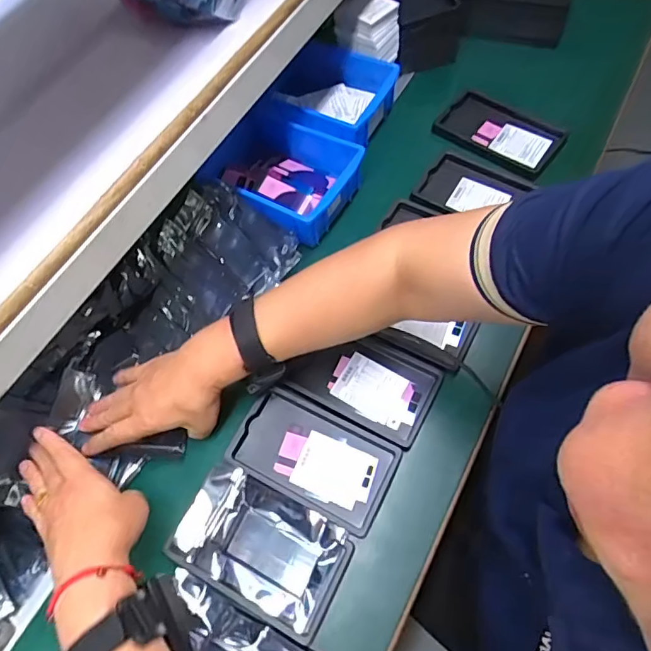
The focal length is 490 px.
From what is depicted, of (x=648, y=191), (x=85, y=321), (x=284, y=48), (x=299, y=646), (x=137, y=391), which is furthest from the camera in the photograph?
(x=284, y=48)

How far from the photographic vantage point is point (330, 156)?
0.64 m

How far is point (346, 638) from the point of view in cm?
42.5

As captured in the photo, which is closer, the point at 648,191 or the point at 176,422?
the point at 648,191

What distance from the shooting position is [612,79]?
31.03 inches

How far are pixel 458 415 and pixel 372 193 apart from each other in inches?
24.35

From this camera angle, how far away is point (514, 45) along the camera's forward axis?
2.365ft

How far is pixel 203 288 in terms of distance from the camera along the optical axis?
561mm

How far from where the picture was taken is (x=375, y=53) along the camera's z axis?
675 mm

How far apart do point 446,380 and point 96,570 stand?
35.5cm

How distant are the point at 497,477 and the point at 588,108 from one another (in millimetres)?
743

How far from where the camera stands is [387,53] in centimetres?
68.1

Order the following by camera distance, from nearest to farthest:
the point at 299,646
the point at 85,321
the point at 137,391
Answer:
the point at 299,646, the point at 137,391, the point at 85,321

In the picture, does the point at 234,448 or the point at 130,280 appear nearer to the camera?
the point at 234,448

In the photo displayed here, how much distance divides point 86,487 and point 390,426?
286 millimetres

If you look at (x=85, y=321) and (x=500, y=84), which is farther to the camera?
(x=500, y=84)

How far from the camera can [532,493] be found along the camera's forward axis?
31.8cm

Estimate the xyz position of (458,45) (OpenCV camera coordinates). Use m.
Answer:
(0.205, -0.433, 0.753)

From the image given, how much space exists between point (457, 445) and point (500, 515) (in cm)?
14.6

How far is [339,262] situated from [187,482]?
274 millimetres

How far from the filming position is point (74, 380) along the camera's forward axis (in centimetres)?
52.8

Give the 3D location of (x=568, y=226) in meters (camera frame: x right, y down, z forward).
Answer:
(0.144, -0.059, 0.290)

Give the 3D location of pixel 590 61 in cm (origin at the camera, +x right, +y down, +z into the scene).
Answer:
(40.8, -40.6, 75.1)
